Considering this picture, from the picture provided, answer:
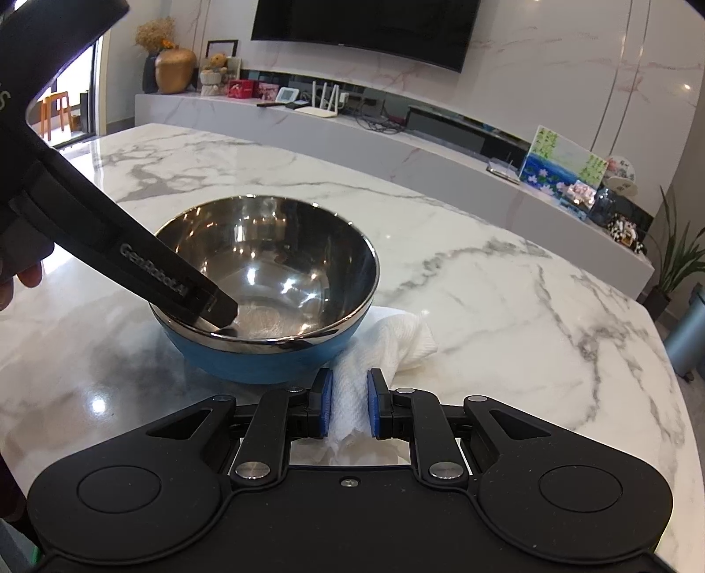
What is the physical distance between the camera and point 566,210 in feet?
3.86

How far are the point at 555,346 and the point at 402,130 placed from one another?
4.931 feet

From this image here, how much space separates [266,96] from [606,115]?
1869 mm

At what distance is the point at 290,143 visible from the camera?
4.974 ft

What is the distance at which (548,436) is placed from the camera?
63mm

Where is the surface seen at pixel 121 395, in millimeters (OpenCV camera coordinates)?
(-138, 60, 158)

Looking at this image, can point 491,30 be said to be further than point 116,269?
Yes

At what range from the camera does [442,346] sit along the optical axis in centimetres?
25.0

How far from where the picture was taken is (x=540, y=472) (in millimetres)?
51

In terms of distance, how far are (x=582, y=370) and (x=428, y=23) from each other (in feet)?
5.08

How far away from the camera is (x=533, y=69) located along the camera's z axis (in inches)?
42.08

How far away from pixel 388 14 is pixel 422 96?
46.6 cm

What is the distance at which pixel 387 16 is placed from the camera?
3.706 feet

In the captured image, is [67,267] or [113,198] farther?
[113,198]

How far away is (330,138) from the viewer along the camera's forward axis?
1425mm

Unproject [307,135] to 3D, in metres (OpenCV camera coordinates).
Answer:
(-0.207, -0.780, 1.459)

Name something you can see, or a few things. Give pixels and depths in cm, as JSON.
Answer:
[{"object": "TV", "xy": [365, 31], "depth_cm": 121.3}, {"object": "bowl", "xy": [264, 282], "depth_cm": 21.1}, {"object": "white paper towel", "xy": [388, 341], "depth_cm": 15.5}]

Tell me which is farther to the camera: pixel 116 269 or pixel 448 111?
pixel 448 111
